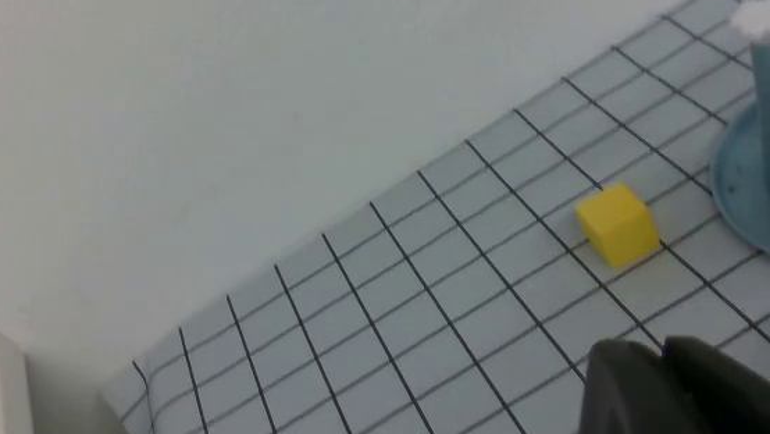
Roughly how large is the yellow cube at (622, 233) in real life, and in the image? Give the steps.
Real span ≈ 5.0 cm
Opposite edges: (602, 192), (635, 260)
Span in pixels = √((635 − 602)² + (260 − 192)²) = 76 px
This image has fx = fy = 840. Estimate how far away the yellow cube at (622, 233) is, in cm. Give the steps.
Distance from the camera = focal length × real span / span in pixels = 840 × 5.0 / 76 = 55.3 cm
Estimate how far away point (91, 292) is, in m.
0.692
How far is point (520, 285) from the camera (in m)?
0.608
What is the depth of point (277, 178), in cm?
69.9
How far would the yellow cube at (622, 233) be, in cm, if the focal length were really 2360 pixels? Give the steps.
Distance from the camera = focal length × real span / span in pixels = 2360 × 5.0 / 76 = 155.3 cm
